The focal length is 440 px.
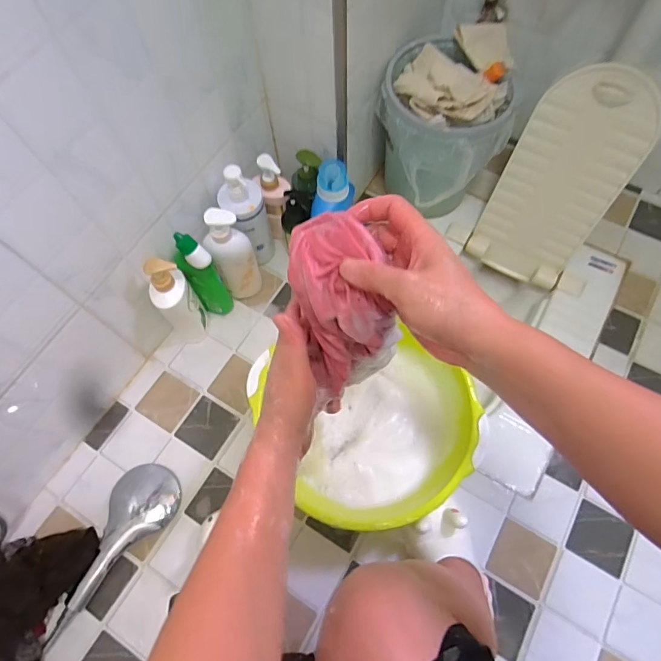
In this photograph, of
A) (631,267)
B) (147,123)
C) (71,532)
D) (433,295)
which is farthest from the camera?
(631,267)

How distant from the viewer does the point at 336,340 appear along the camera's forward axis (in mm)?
389

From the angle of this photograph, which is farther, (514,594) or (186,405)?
(186,405)

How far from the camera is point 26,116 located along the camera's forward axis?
0.489 m

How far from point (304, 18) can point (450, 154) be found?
1.079ft

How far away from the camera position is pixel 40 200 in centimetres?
55.6

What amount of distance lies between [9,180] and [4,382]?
0.979 ft

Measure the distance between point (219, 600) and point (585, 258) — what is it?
3.399 ft

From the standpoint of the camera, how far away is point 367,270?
1.023 ft

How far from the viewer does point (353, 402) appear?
33.54 inches

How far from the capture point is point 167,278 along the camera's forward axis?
0.764 metres

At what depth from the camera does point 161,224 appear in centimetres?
76.3

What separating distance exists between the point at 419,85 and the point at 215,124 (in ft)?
1.313

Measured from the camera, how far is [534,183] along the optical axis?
0.920 m

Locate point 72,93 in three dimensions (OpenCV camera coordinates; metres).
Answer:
(-0.306, -0.281, 0.523)

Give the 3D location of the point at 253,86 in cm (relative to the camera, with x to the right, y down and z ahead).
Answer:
(-14.1, -44.7, 80.8)

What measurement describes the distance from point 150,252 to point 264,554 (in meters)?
0.599

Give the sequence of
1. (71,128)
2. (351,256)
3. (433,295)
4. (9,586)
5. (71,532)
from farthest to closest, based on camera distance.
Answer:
(71,532) > (9,586) > (71,128) > (351,256) > (433,295)

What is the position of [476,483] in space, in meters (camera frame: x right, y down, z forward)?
(0.268, 0.283, 0.814)

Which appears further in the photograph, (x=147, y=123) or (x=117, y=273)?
(x=117, y=273)

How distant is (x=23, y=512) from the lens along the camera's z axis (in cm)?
79.9

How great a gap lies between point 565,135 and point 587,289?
0.335 metres
